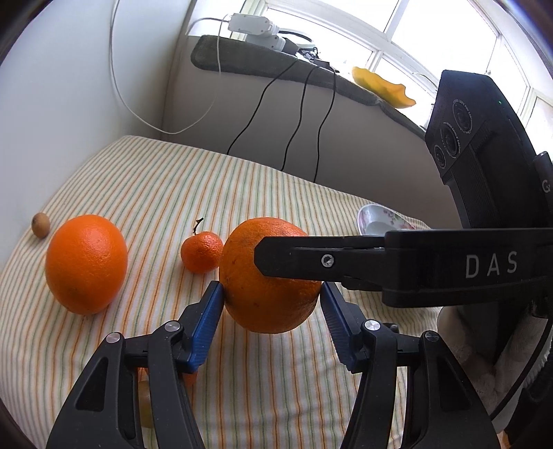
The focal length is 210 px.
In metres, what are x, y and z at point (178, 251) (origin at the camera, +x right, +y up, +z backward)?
(-0.084, -0.020, -0.177)

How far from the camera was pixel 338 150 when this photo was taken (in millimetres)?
472

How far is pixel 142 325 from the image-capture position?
120mm

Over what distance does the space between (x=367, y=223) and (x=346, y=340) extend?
9.35 inches

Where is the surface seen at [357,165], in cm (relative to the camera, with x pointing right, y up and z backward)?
(22.0, 16.5, -49.8)

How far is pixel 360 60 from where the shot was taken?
84.1 cm

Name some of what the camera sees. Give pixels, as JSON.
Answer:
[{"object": "window", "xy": [432, 45]}]

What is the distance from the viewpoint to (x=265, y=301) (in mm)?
103

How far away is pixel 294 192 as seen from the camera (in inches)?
11.95

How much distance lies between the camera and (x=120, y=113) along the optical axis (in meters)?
0.24

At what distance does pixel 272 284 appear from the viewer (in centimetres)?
10.2

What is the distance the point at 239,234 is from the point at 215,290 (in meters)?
0.04

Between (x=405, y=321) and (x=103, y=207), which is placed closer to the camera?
(x=103, y=207)

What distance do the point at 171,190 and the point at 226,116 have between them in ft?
0.88

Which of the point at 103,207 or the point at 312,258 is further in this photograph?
the point at 103,207

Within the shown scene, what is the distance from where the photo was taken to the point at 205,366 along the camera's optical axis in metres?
0.12

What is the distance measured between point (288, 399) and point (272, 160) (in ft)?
1.50

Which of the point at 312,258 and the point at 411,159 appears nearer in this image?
the point at 312,258
